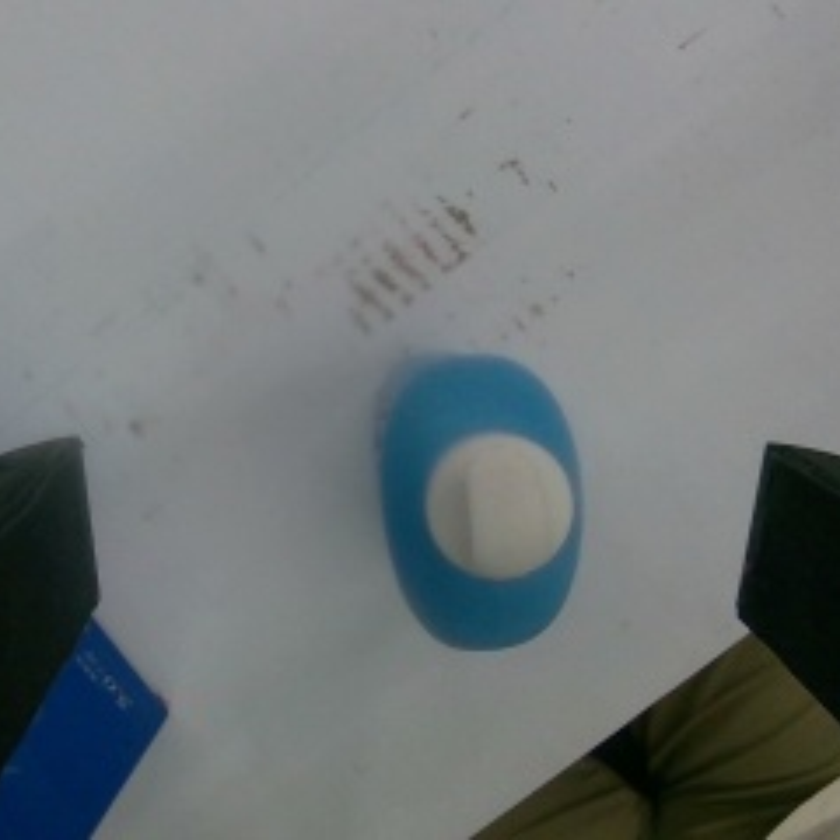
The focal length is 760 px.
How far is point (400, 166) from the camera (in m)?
0.351
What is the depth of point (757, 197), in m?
0.347
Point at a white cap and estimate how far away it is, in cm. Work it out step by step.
Position in the image: (502, 509)
Edges: (428, 507), (572, 507)
Span in the image = 572 − 428 = 144 px
Actual span ≈ 3.1 cm
Distance from the camera = focal length × actual span ÷ span in the image = 760 × 3.1 ÷ 144 = 16.4 cm
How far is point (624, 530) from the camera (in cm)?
35.9
